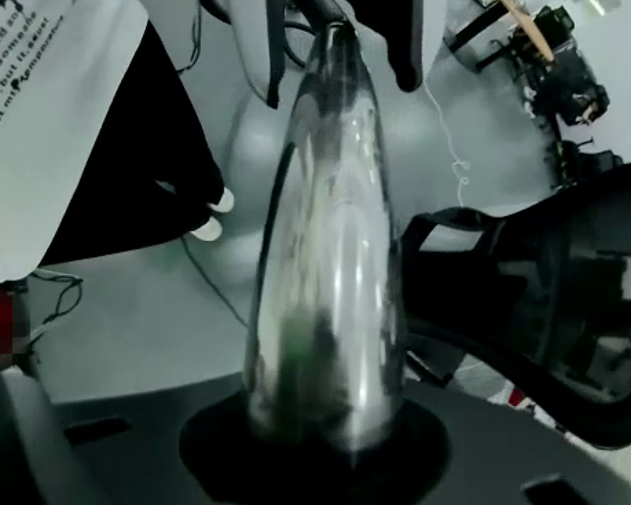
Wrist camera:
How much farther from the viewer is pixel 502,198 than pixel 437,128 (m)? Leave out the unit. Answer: 0.19
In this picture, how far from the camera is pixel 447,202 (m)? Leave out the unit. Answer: 1.22
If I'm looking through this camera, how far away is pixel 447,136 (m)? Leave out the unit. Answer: 1.25
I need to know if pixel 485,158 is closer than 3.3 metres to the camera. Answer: Yes.
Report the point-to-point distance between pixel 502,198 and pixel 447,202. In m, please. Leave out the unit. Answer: 0.79
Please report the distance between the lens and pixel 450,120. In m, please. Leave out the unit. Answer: 1.26
